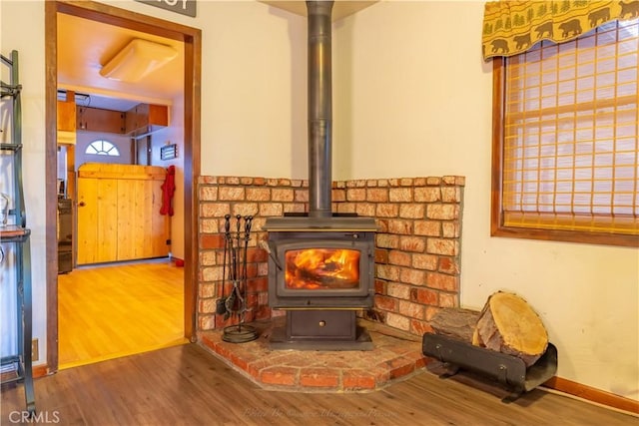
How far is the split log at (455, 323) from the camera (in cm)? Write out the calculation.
Edge pixels: (432, 316), (475, 328)
Physical size: about 25.1 cm
Apparent size = sqrt((475 - 432)^2 + (328 - 316)^2) = 45 px
Focal length: about 410 px
Distance = focal length * physical size / apparent size = 410 * 25.1 / 45 = 228.7 cm
